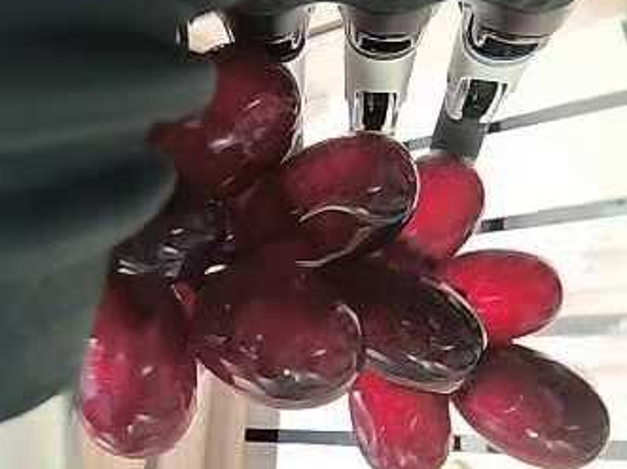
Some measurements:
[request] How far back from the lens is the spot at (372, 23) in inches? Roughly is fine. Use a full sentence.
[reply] Relative to the camera, the spot at (372, 23) sits at a depth of 5 inches.
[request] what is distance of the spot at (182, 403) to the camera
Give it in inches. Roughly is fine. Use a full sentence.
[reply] In this image, the depth of the spot at (182, 403) is roughly 4 inches.
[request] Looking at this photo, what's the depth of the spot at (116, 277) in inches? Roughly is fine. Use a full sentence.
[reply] In camera coordinates, the spot at (116, 277) has a depth of 4 inches.
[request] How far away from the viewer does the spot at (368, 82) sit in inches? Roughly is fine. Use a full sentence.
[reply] The spot at (368, 82) sits 5 inches from the camera.
